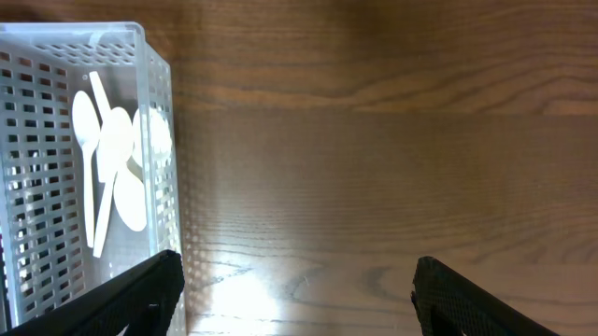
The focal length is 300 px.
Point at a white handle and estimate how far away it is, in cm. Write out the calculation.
Pixel: (106, 196)
Edge pixels: (97, 257), (110, 174)
Size in pixels = √((110 − 97)² + (257 − 174)²) = 84 px
True size ≈ 9.5 cm
Depth = focal length × true size / size in pixels = 300 × 9.5 / 84 = 33.9 cm
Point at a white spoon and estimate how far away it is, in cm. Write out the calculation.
Pixel: (115, 148)
Edge pixels: (99, 257), (121, 107)
Size in pixels = √((121 − 99)² + (257 − 107)²) = 152 px
True size ≈ 16.7 cm
Depth = focal length × true size / size in pixels = 300 × 16.7 / 152 = 33.0 cm
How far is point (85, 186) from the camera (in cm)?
32.3
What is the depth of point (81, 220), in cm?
33.1
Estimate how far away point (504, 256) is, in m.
0.361
